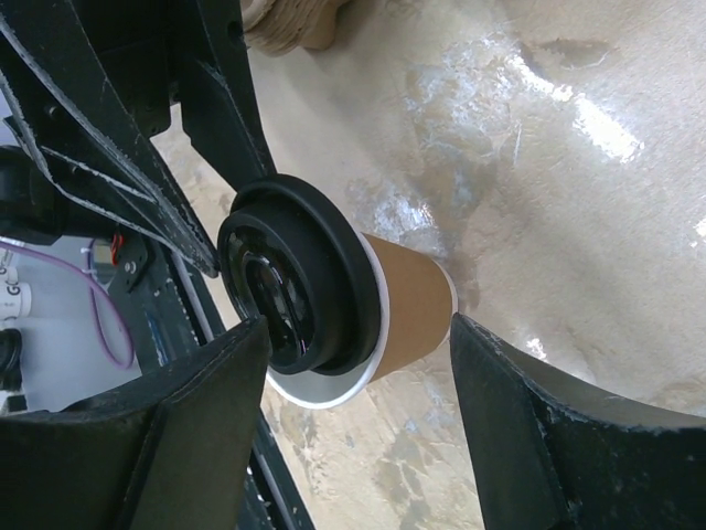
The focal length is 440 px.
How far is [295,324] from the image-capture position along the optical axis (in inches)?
6.24

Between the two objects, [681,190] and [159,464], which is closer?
[159,464]

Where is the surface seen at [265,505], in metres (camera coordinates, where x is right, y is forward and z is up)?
(-0.079, 0.350, -0.190)

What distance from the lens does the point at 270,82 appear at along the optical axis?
366 mm

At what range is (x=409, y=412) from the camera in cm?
27.0

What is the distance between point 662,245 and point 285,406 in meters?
0.273

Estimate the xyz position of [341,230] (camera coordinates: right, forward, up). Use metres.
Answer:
(-0.007, 0.154, 0.015)

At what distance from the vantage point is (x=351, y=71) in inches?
12.18

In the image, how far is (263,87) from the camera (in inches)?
14.65

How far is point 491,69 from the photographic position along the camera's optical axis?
0.243 meters

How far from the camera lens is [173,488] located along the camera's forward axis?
75 millimetres

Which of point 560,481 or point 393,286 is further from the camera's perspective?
point 393,286

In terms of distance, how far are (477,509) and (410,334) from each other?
12.5cm

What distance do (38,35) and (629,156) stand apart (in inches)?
9.04

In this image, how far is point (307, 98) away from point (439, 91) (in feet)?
0.389

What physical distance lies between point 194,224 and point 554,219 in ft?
0.559

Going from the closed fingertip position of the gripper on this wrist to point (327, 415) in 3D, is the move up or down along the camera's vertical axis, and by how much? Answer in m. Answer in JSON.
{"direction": "down", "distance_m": 0.086}

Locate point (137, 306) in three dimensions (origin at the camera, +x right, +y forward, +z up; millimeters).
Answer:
(-255, 490, -39)

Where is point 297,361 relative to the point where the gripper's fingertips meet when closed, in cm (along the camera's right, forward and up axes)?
(-2.3, 1.2, -1.5)

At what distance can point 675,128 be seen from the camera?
7.39 inches

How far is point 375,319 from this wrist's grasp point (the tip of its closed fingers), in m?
0.011

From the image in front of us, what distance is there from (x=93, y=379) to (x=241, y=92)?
0.550m

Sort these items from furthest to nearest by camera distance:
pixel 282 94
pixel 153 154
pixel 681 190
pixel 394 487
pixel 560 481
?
pixel 282 94, pixel 394 487, pixel 681 190, pixel 153 154, pixel 560 481

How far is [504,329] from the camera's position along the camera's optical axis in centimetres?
23.3

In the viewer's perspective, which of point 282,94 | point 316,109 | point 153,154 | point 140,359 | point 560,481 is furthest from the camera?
point 140,359

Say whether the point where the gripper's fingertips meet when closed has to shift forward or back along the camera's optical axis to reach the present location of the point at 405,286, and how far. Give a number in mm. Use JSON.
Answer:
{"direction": "forward", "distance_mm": 34}
